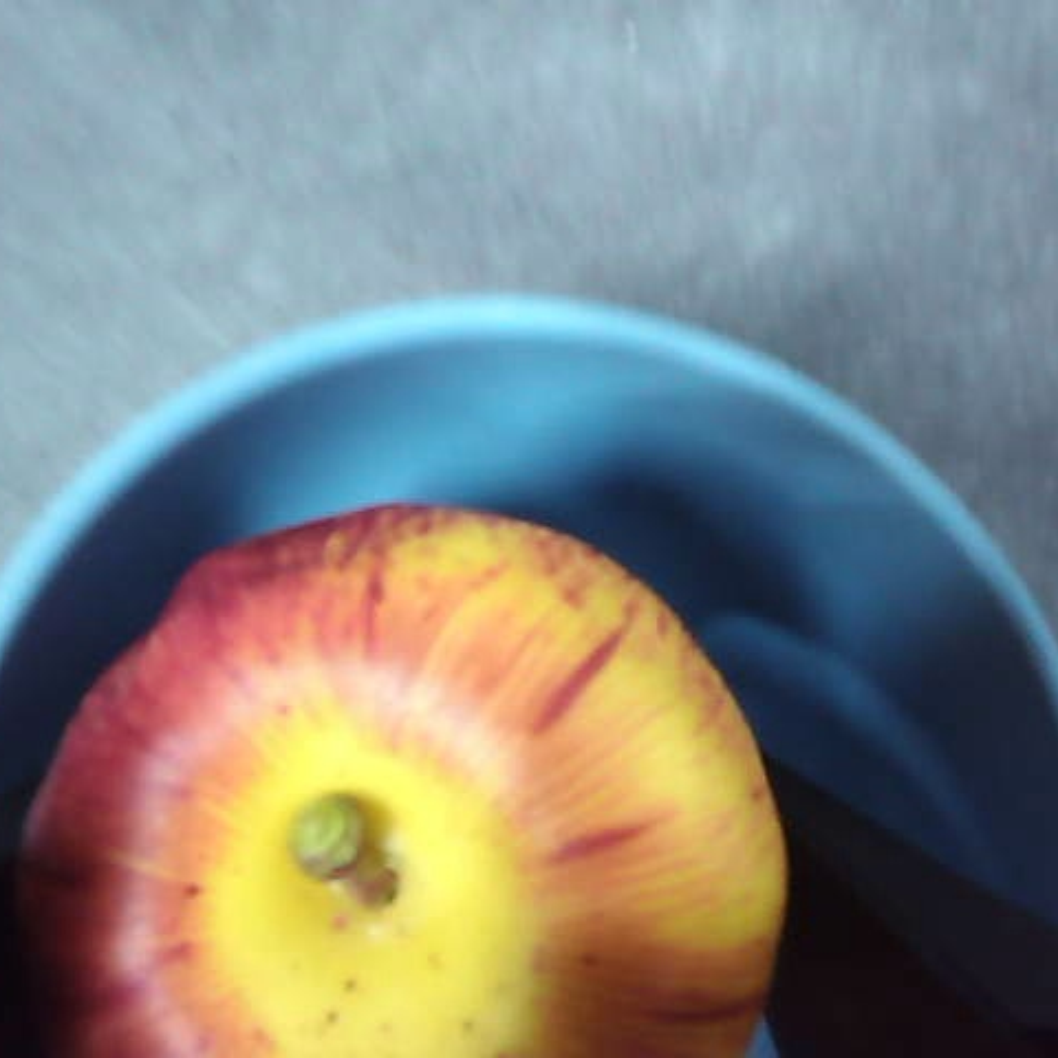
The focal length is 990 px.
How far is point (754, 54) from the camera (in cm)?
16.6
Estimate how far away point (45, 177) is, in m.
0.17
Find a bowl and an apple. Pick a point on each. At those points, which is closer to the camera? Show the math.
Bowl: pixel (880, 640), depth ≈ 11.8 cm
Apple: pixel (415, 792), depth ≈ 7.6 cm
Depths: 7.6 < 11.8
Closer to the camera: apple
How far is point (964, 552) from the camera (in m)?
0.10
